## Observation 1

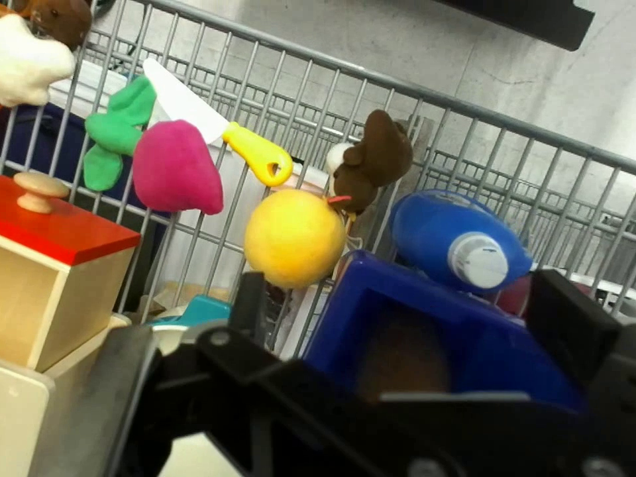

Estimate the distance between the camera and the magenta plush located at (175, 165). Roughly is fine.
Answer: The camera is 12 inches from the magenta plush located at (175, 165).
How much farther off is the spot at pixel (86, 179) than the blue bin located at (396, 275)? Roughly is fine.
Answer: The spot at pixel (86, 179) is 5 inches farther back.
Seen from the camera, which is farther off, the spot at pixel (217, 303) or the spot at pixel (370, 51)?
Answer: The spot at pixel (370, 51) is deeper.
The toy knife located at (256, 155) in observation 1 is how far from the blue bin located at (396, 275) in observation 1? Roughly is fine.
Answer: The distance is about 6 inches.
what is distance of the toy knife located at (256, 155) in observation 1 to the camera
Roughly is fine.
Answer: Maybe 13 inches.
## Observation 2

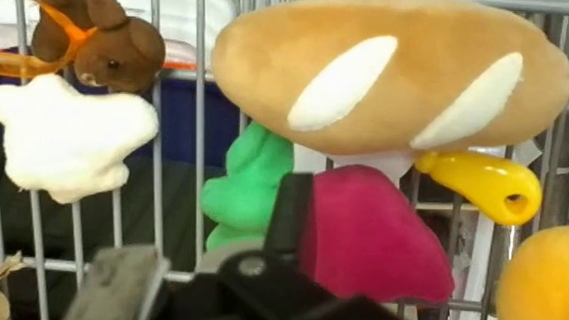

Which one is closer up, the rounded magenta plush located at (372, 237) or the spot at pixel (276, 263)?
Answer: That's the spot at pixel (276, 263).
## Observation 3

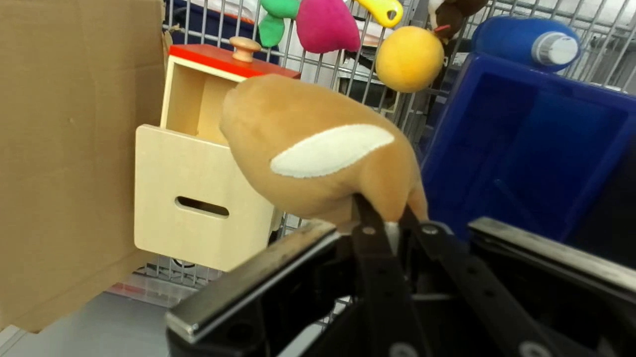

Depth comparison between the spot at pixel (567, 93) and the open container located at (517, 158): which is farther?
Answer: The open container located at (517, 158) is the more distant one.
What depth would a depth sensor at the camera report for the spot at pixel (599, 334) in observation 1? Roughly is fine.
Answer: Estimated at 5 inches.
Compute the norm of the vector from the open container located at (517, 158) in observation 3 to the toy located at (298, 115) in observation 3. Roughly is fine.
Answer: About 14 inches, straight-line.
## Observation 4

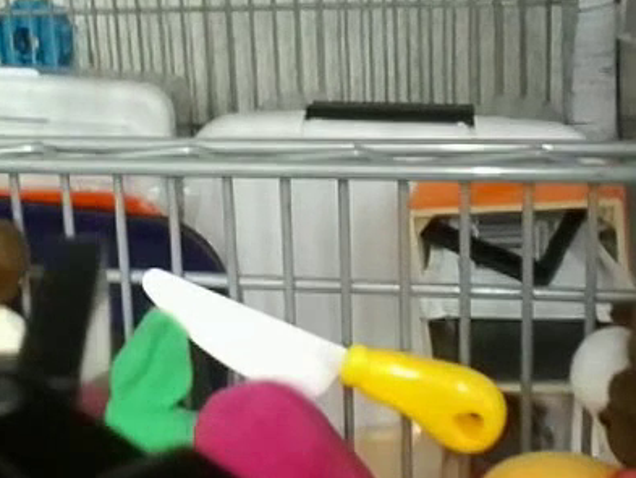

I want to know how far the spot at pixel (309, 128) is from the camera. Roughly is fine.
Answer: Its depth is about 33 inches.
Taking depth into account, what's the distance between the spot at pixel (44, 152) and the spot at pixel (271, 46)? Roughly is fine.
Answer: About 26 inches.
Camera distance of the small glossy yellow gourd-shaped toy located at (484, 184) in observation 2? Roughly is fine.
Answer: 11 inches from the camera.
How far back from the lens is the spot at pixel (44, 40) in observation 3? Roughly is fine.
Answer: Close to 12 inches.
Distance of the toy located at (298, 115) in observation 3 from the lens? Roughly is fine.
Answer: Roughly 6 inches.
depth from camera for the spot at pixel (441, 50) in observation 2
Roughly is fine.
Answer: About 9 inches.
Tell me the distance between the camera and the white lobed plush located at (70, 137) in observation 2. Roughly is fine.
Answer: About 12 inches.
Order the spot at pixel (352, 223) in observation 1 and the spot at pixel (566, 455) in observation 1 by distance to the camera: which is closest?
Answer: The spot at pixel (566, 455) in observation 1 is closest.
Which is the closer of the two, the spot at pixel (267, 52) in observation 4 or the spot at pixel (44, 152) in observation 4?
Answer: Should be the spot at pixel (44, 152) in observation 4.
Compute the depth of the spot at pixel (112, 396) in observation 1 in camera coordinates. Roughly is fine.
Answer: The spot at pixel (112, 396) in observation 1 sits about 4 inches away.
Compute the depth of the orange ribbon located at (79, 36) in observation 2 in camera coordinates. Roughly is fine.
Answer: The camera is 11 inches from the orange ribbon located at (79, 36) in observation 2.
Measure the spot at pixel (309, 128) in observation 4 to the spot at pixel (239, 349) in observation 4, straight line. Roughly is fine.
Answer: I get 17 inches.
